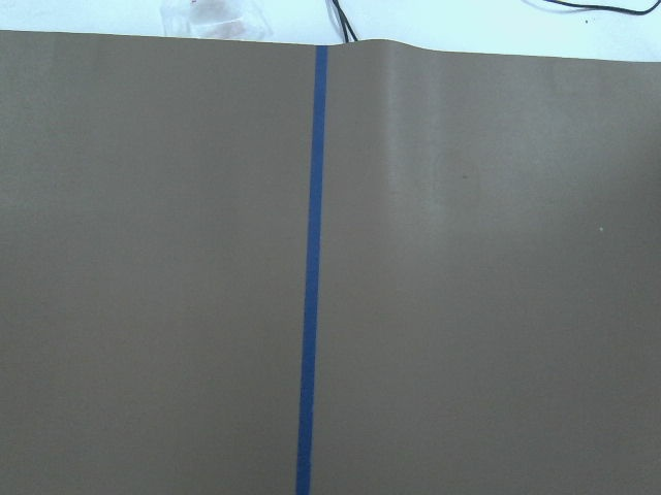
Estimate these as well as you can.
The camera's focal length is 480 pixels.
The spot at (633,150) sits 395 millimeters from the camera.
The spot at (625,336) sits 360 millimeters from the camera.
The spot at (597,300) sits 366 millimeters from the camera.
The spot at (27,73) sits 402 millimeters from the camera.
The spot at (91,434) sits 339 millimeters from the camera.
